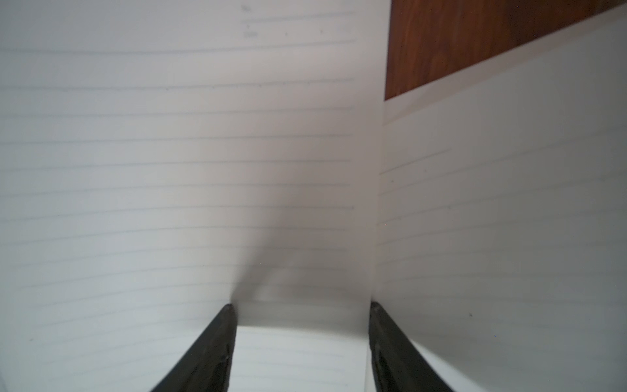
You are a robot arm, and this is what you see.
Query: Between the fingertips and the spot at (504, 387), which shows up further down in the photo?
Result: In the photo, the spot at (504, 387) appears further down.
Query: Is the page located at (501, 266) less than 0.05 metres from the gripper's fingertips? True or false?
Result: false
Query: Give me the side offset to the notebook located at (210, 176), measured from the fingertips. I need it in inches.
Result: Just about 1.4 inches to the left.
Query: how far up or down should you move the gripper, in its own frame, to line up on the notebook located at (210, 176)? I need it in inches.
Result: You'd move 2.2 inches up.
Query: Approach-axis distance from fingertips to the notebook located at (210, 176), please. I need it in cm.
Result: Roughly 1.4 centimetres.
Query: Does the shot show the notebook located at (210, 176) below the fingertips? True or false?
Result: False.
